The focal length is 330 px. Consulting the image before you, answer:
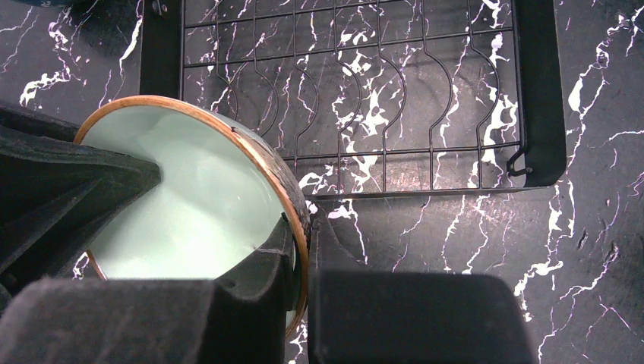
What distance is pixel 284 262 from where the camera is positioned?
0.093m

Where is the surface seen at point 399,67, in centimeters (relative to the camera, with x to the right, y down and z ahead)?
(6.6, -10.3, 28.5)

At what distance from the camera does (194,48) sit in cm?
32.0

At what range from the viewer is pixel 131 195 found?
15.9cm

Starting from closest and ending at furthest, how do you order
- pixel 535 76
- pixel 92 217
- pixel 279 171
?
pixel 279 171
pixel 92 217
pixel 535 76

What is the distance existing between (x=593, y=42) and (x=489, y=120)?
102mm

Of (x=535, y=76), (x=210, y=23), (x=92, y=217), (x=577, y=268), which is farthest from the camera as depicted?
(x=210, y=23)

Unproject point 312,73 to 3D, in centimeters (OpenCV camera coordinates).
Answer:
(-0.9, -10.1, 29.7)

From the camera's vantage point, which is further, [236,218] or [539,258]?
[539,258]

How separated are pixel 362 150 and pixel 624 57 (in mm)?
217

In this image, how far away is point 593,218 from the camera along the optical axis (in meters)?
0.250

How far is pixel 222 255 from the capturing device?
183 mm

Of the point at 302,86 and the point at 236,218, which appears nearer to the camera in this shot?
the point at 236,218

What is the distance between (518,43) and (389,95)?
102 mm

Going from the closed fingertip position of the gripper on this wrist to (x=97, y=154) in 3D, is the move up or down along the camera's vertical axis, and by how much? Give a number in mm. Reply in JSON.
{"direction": "up", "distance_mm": 30}

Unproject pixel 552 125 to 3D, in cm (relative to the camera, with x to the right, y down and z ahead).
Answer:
(14.6, -3.8, 20.6)

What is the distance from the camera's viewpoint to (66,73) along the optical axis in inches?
13.40

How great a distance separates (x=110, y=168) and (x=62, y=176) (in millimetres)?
19

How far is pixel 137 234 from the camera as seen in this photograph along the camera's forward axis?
170 millimetres

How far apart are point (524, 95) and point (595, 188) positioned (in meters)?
0.093

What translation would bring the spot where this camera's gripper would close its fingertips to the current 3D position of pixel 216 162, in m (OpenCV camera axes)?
(-0.046, -0.029, 0.020)

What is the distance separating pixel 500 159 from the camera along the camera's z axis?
265mm

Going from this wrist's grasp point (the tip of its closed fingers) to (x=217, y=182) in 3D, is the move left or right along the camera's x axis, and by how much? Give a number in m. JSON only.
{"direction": "left", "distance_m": 0.048}

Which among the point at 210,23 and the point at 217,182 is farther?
the point at 210,23

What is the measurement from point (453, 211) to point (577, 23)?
0.183 meters

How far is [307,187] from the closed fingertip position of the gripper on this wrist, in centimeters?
14.0

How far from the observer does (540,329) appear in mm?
249
